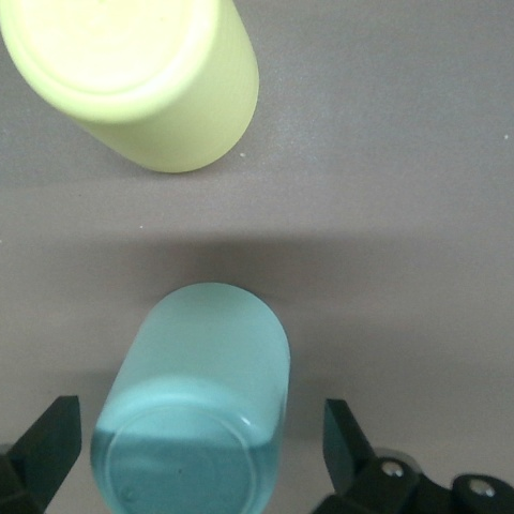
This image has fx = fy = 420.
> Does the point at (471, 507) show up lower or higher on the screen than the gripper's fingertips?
lower
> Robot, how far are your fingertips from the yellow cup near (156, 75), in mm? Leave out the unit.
122
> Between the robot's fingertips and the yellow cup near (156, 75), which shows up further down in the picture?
the robot's fingertips
